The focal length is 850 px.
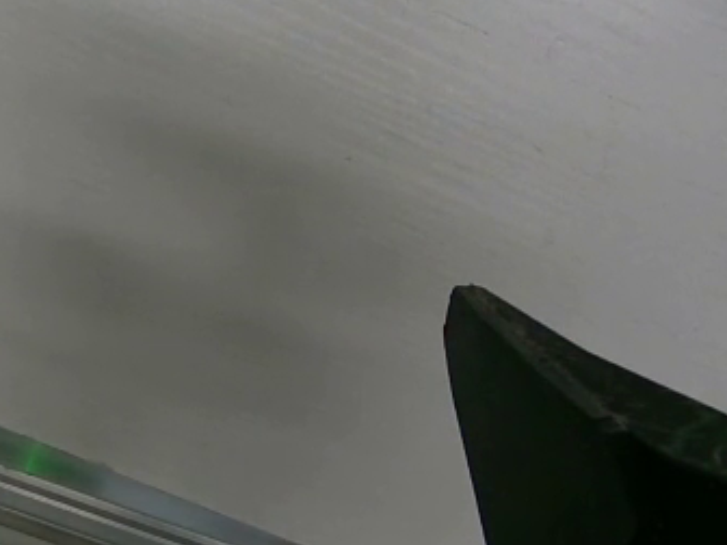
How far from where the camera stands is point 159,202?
240 mm

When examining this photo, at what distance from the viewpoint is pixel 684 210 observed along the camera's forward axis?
244 millimetres

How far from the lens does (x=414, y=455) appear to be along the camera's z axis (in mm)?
278

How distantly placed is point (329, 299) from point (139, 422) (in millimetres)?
77

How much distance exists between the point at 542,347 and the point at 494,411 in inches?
0.58

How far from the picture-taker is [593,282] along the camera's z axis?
0.253 metres

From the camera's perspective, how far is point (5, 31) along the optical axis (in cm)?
21.8

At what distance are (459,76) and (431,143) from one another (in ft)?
0.064

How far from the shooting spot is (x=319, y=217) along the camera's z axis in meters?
0.243

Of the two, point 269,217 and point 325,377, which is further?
point 325,377

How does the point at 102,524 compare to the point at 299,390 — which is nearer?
the point at 299,390

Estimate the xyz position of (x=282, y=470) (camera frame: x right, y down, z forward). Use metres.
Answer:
(-0.027, 0.064, 0.281)

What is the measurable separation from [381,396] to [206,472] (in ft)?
0.212

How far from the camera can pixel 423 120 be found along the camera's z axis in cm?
23.1

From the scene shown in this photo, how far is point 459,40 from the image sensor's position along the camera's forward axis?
0.223 meters

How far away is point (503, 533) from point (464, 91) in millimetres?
133

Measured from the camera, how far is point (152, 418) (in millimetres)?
273

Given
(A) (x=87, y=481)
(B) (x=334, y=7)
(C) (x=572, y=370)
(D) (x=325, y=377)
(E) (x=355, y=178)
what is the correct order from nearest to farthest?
(C) (x=572, y=370), (B) (x=334, y=7), (E) (x=355, y=178), (D) (x=325, y=377), (A) (x=87, y=481)

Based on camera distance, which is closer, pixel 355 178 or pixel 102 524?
pixel 355 178

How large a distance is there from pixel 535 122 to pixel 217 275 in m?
0.099

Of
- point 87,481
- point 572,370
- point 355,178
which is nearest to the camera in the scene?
point 572,370

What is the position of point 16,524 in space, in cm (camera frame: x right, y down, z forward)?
(-12.5, 9.1, 29.9)

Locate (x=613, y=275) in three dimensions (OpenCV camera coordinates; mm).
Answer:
(69, 0, 252)
